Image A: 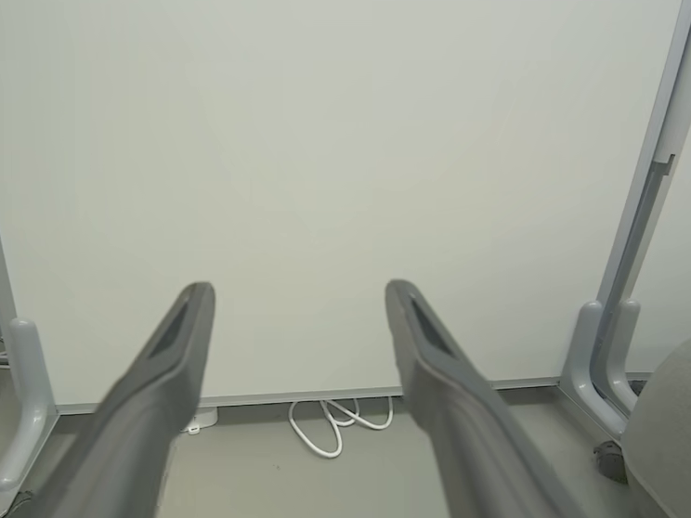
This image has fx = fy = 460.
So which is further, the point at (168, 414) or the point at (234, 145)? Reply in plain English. Between the point at (168, 414) and the point at (234, 145), the object deeper in the scene is the point at (234, 145).
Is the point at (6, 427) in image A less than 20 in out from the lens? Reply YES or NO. NO.
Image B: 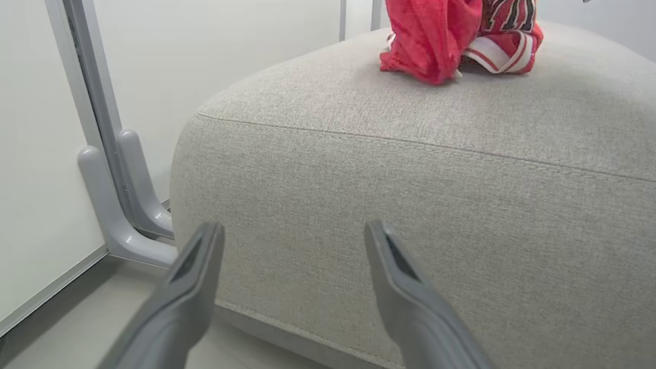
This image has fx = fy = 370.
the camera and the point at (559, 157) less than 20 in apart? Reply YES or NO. YES.
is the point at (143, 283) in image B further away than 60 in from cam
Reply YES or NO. NO.
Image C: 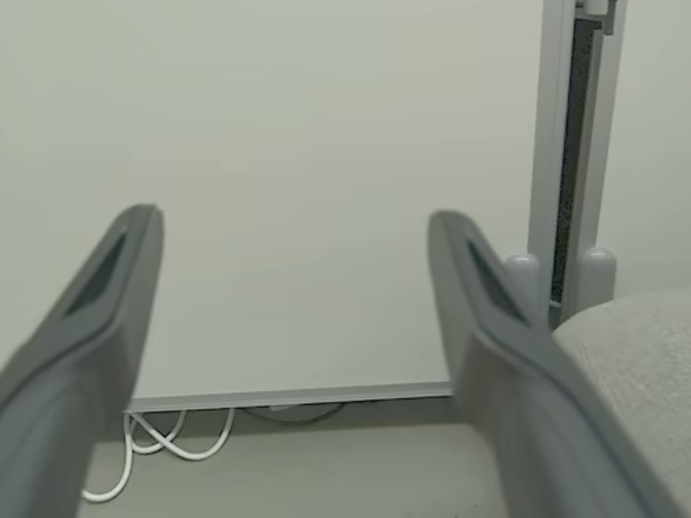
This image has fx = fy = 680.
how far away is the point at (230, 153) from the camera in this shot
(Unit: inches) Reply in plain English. The camera sees the point at (230, 153) at a depth of 26.3 in.
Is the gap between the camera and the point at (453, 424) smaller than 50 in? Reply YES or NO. YES.
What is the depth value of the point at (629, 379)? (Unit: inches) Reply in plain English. From the lens, the point at (629, 379) is about 15.8 in away.
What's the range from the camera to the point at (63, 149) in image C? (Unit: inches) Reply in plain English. Relative to the camera, the point at (63, 149) in image C sits at a depth of 25.7 in.
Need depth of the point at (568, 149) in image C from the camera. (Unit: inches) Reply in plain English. From where the picture was taken, the point at (568, 149) in image C is about 27.6 in away.
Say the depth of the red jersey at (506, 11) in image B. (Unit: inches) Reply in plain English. Relative to the camera, the red jersey at (506, 11) in image B sits at a depth of 13.3 in.
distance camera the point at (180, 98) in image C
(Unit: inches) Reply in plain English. The distance between the lens and the point at (180, 98) in image C is 25.1 in.
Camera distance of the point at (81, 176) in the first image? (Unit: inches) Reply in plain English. Seen from the camera, the point at (81, 176) in the first image lies at a depth of 23.7 in.
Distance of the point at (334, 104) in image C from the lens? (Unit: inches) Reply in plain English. From where the picture was taken, the point at (334, 104) in image C is about 25.6 in away.
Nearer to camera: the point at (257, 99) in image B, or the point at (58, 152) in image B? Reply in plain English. Of the point at (58, 152) in image B and the point at (257, 99) in image B, the one nearer the lens is the point at (257, 99) in image B.
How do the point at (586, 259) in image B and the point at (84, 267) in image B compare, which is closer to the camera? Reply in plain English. Looking at the point at (586, 259) in image B and the point at (84, 267) in image B, the camera sits closer to the point at (586, 259) in image B.
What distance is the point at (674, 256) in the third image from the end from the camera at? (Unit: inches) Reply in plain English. The camera is separated from the point at (674, 256) in the third image from the end by 33.3 in.
